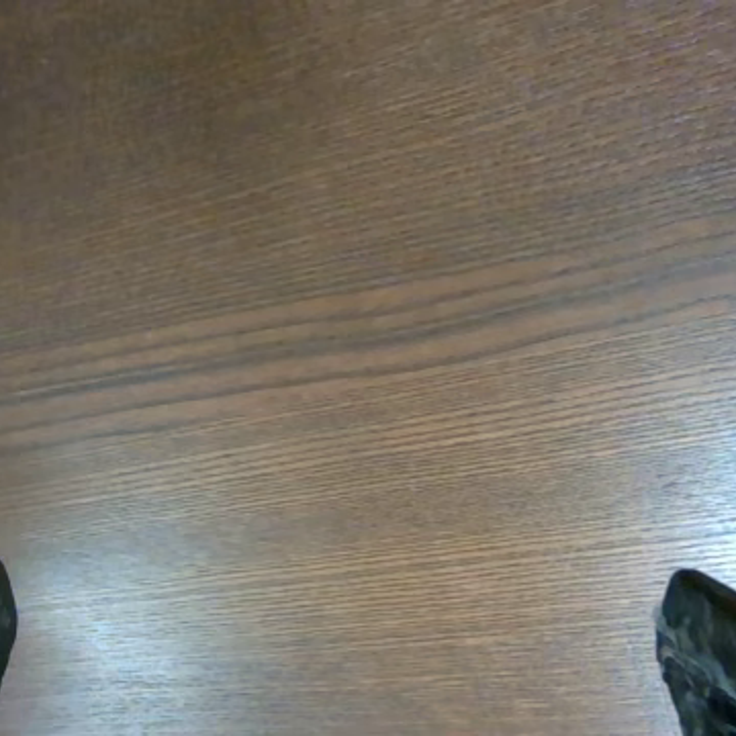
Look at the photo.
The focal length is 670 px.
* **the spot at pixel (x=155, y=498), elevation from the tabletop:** 0.0 centimetres
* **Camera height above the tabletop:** 21.3 centimetres
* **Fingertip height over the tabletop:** 13.1 centimetres
